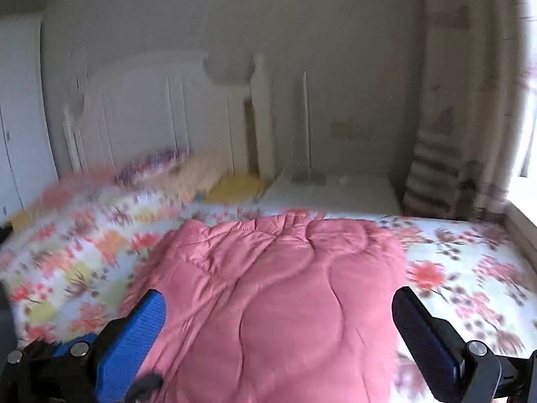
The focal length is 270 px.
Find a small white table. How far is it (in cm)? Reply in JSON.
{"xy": [335, 193], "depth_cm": 102.0}
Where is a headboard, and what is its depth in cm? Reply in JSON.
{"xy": [155, 109], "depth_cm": 126.3}
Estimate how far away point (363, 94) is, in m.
1.038
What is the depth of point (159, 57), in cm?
113.0
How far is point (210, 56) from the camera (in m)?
1.098
